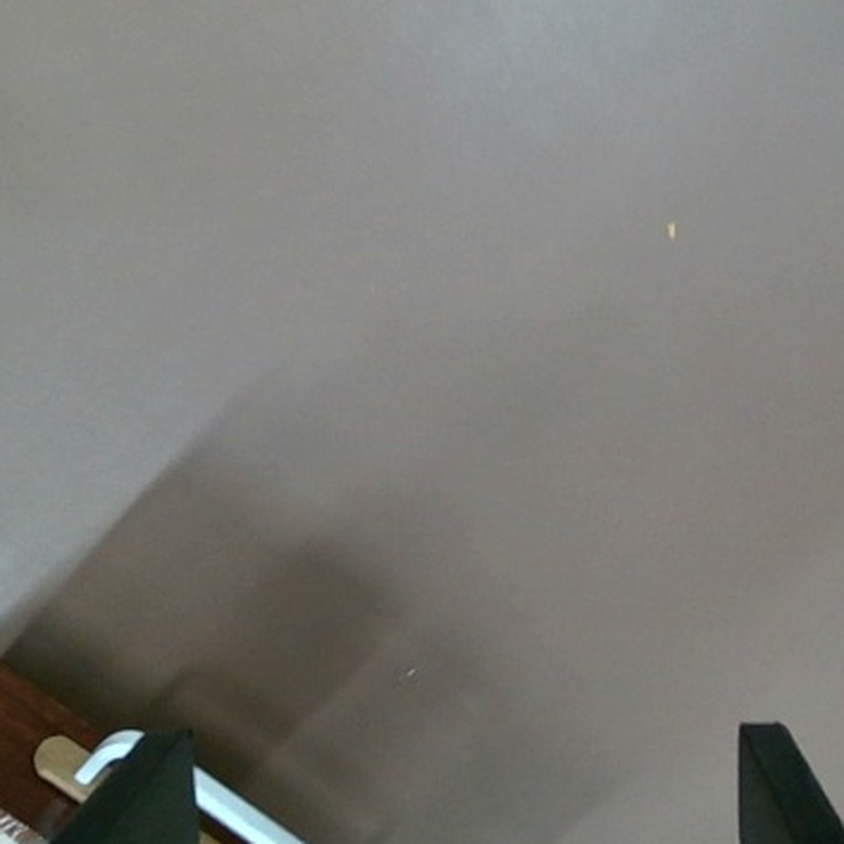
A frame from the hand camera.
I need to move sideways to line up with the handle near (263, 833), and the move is 11.3 centimeters left.
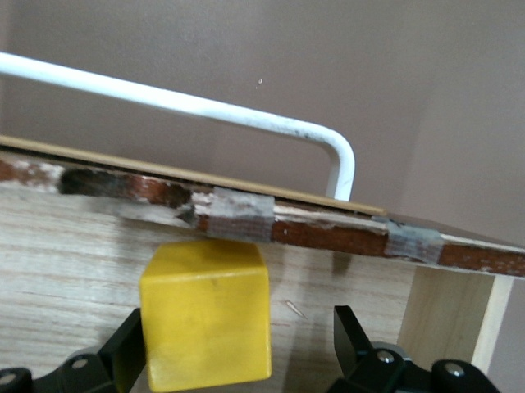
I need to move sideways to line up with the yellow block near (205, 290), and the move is 1.2 centimeters left.
